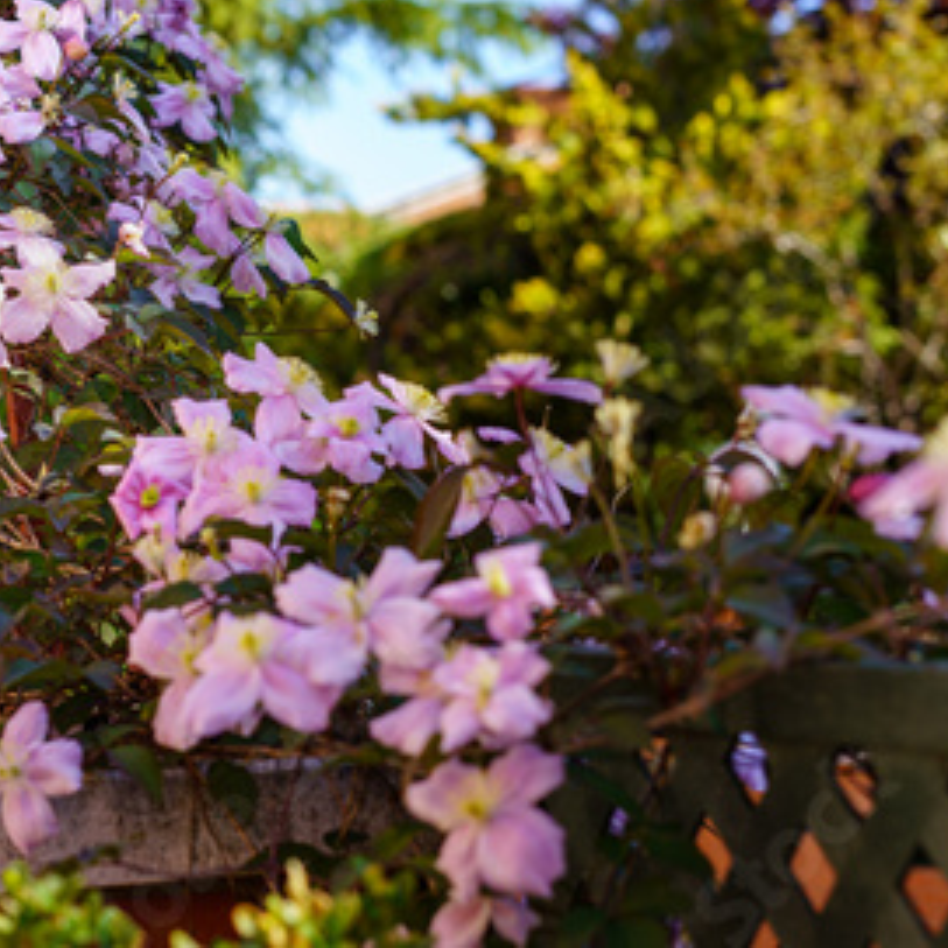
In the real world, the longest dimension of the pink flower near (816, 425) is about 7.5 cm.
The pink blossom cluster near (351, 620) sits 108.1 cm from the camera.
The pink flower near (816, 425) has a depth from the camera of 104.7 cm.
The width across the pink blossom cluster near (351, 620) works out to 23.3 cm.
